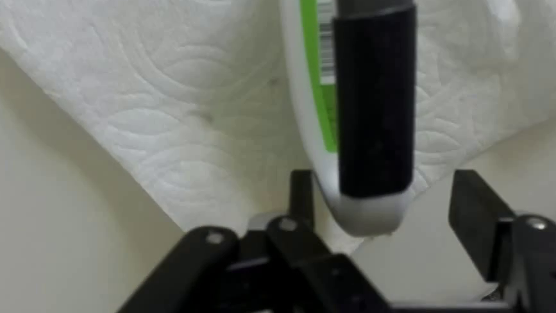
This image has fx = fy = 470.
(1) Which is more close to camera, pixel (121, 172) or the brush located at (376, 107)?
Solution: the brush located at (376, 107)
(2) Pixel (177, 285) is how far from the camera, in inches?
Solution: 4.0 inches
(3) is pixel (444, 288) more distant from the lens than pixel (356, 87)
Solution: yes
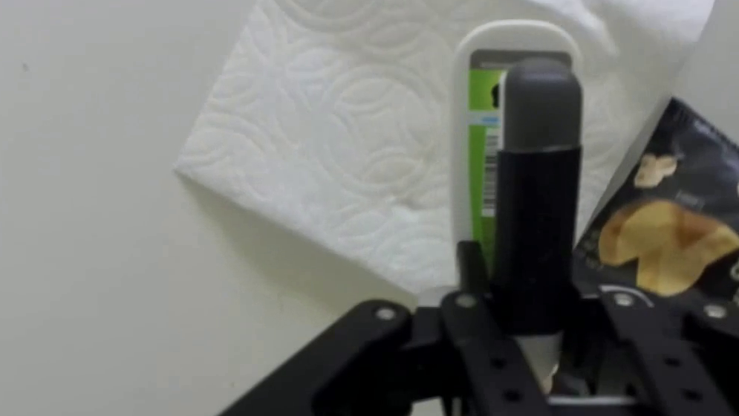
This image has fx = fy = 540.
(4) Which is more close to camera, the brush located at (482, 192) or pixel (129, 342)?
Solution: the brush located at (482, 192)
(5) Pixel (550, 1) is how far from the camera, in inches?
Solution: 9.8 inches
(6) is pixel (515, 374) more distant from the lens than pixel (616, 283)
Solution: no
